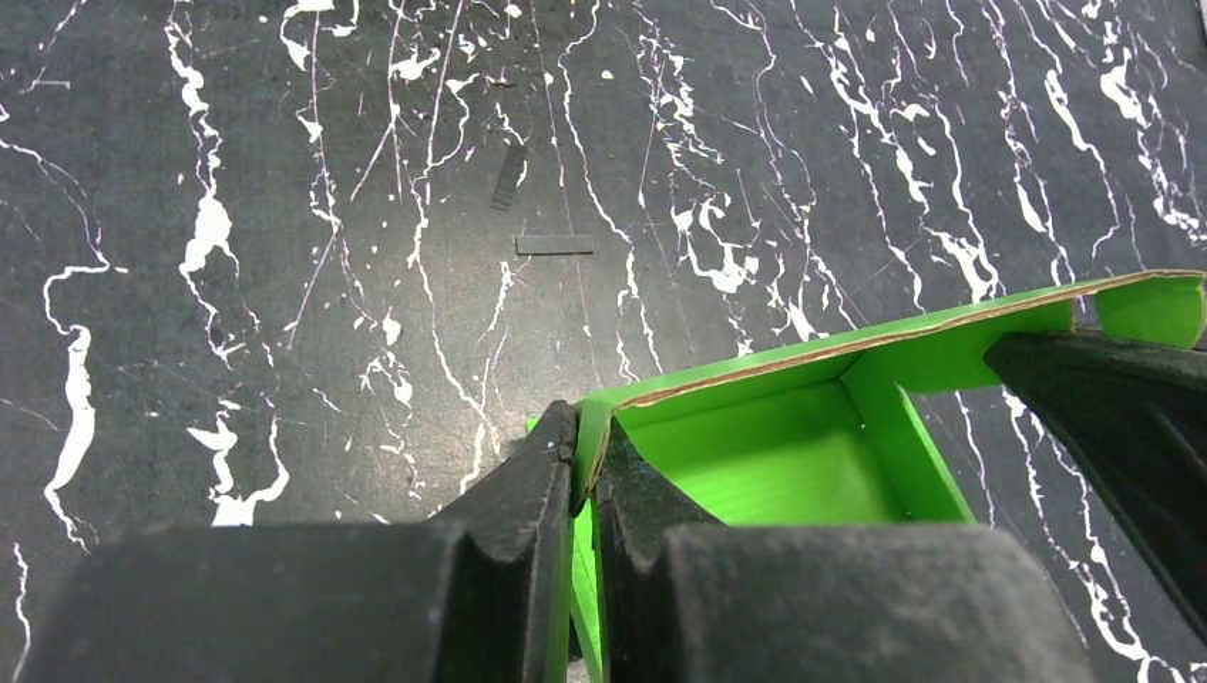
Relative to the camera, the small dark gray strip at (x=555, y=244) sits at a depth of 0.235 m.
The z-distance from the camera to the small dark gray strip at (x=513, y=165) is 0.240 m.
